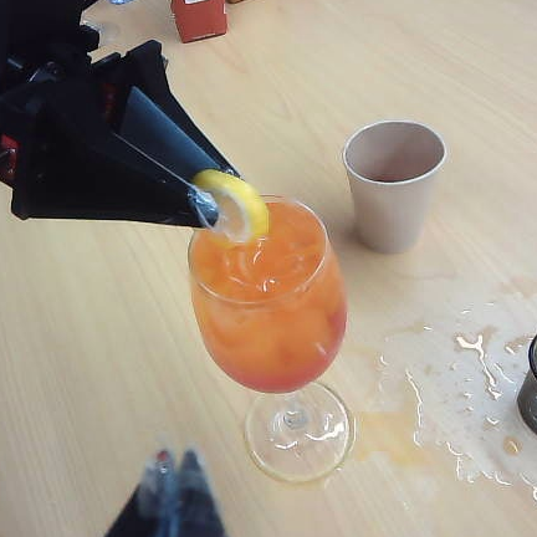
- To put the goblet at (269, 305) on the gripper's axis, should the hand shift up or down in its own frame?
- down
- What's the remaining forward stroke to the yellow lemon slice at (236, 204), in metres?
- 0.171m
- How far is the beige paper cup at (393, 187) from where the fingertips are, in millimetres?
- 353mm
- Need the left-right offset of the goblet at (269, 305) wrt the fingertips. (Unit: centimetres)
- right 2.2cm
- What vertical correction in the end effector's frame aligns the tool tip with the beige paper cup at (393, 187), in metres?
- down 0.102m
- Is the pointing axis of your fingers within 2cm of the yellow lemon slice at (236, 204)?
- no
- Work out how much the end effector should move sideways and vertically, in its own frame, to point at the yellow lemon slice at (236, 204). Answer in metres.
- right 0.008m, down 0.042m
